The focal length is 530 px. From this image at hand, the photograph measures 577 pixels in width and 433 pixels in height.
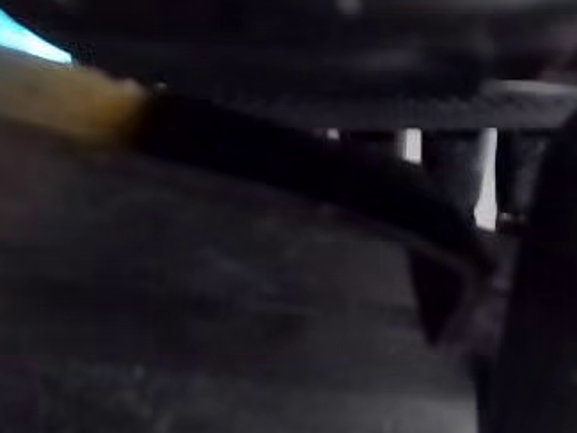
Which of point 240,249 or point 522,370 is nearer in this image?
point 522,370

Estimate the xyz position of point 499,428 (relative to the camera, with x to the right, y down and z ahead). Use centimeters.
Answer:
(2.7, 2.8, 6.3)

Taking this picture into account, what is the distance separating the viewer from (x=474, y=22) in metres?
0.046

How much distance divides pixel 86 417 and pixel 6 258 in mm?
32

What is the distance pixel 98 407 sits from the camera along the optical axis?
107mm

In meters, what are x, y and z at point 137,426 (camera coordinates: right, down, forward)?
(-0.028, 0.040, 0.107)

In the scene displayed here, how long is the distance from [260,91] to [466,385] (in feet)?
0.230

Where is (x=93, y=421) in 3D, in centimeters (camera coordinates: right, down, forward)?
(-3.5, 3.9, 10.8)

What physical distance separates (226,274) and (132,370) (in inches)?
1.02

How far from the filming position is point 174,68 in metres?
0.061

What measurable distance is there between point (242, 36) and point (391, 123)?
0.020 meters

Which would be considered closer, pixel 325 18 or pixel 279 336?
pixel 325 18

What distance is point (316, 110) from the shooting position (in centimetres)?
6.3

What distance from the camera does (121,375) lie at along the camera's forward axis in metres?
0.105

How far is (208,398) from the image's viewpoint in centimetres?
10.4

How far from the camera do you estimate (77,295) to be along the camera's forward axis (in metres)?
0.102

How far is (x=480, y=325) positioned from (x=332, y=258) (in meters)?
0.029

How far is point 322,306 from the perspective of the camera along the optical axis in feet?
0.319

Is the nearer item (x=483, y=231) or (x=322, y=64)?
(x=322, y=64)

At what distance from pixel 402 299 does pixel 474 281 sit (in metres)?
0.016

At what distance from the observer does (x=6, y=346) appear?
0.106 m
